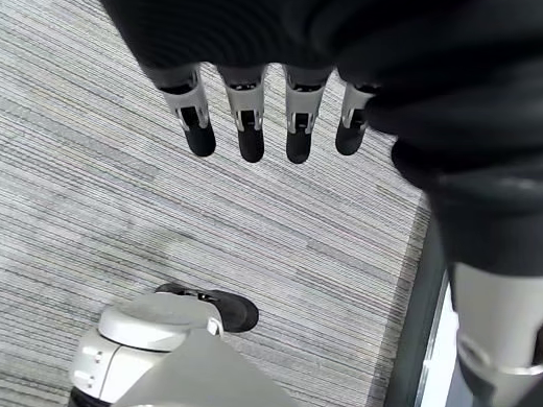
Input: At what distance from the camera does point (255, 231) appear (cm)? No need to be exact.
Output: approx. 66 cm
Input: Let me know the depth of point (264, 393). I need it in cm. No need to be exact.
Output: approx. 13 cm
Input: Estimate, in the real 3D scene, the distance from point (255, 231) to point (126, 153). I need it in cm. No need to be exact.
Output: approx. 27 cm
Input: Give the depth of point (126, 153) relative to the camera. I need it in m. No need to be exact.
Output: approx. 0.62 m
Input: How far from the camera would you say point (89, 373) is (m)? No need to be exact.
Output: approx. 0.24 m
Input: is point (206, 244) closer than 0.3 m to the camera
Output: no
